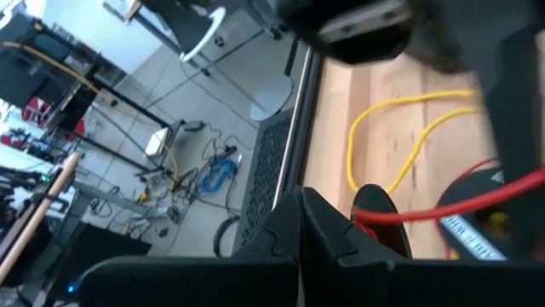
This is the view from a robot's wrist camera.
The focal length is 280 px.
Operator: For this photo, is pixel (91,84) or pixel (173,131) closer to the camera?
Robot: pixel (91,84)
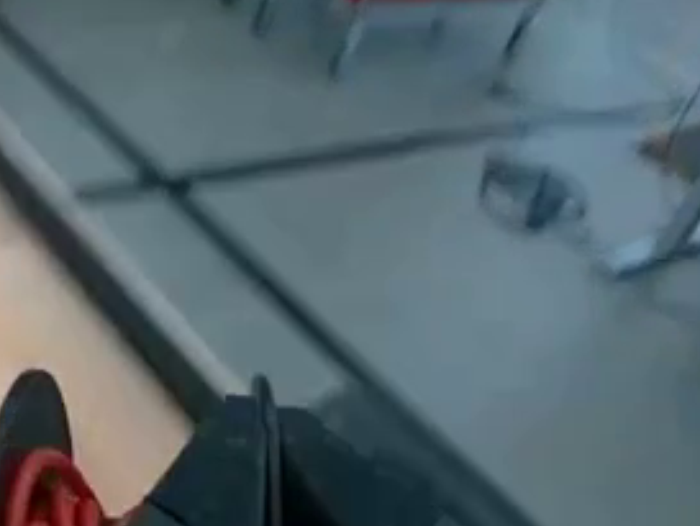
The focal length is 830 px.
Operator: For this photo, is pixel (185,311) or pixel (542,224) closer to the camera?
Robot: pixel (185,311)
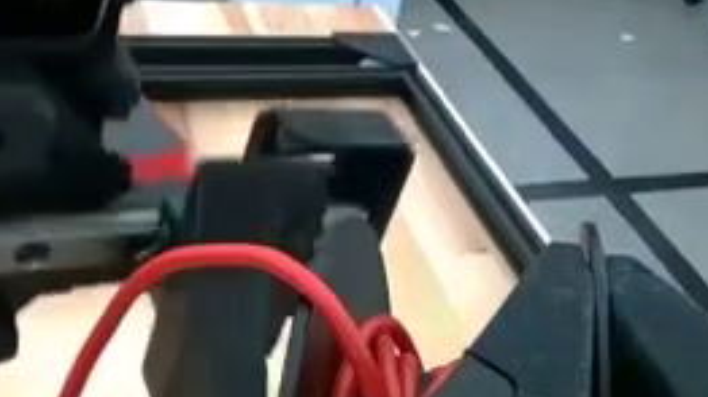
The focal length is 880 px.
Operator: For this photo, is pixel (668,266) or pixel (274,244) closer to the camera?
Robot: pixel (274,244)
